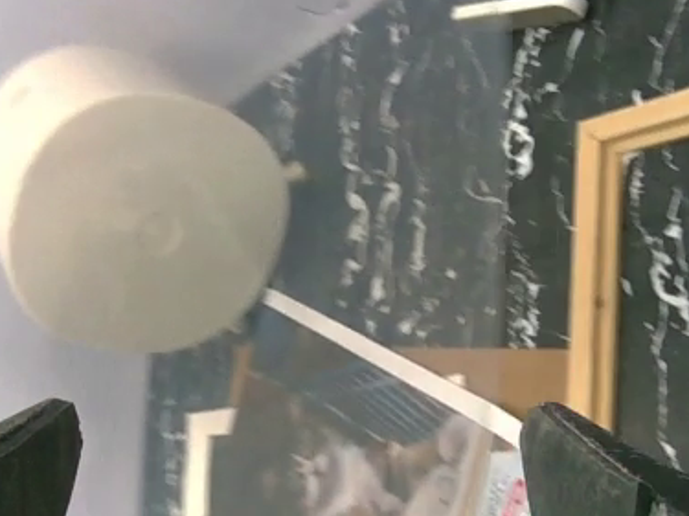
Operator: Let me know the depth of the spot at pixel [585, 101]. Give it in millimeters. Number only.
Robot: 503
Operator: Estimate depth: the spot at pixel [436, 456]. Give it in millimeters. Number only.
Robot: 535
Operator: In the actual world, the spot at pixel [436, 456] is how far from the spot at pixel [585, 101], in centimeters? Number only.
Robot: 24.9
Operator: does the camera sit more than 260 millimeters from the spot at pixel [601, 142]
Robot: yes
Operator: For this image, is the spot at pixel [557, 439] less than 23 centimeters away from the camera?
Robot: yes
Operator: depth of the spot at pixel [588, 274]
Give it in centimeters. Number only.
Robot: 45.8
